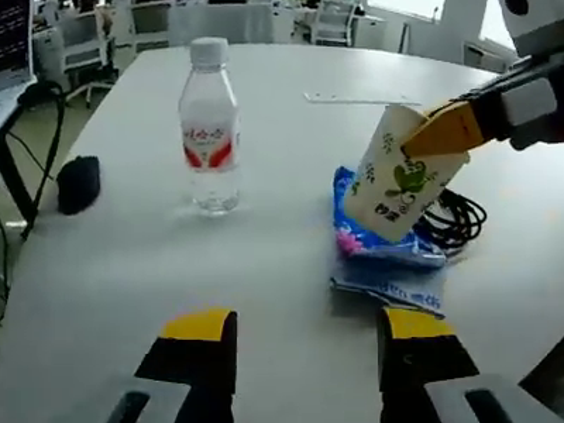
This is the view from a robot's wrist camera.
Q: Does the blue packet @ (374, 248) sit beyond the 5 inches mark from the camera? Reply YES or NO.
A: YES
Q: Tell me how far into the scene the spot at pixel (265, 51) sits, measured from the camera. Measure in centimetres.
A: It's roughly 89.4 centimetres from the lens.
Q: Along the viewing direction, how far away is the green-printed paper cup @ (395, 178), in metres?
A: 0.177 metres or so.
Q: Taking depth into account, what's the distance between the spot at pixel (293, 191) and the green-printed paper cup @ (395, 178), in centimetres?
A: Roughly 18.3 centimetres.
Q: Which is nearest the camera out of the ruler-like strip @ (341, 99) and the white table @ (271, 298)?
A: The white table is the nearer one.
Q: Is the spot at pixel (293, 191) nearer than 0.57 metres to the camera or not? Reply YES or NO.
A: YES
